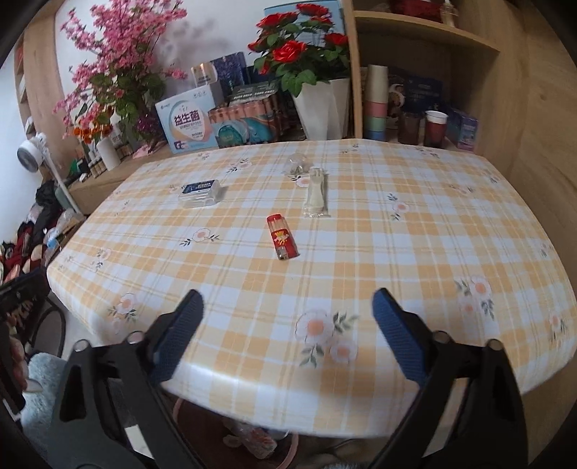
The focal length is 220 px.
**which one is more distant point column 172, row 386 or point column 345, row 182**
Point column 345, row 182.

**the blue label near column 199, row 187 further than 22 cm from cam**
Yes.

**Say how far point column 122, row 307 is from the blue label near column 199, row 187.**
26.1 cm.

